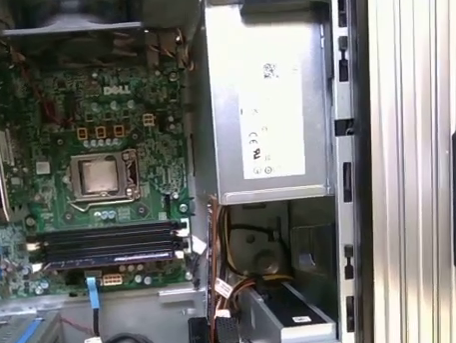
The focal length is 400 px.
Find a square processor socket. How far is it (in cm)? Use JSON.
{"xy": [103, 177], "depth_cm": 39.6}
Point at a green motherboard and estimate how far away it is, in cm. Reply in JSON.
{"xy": [105, 124], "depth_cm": 39.5}
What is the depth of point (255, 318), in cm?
35.8
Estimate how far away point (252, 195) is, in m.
0.27
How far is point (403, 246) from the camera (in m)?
0.45
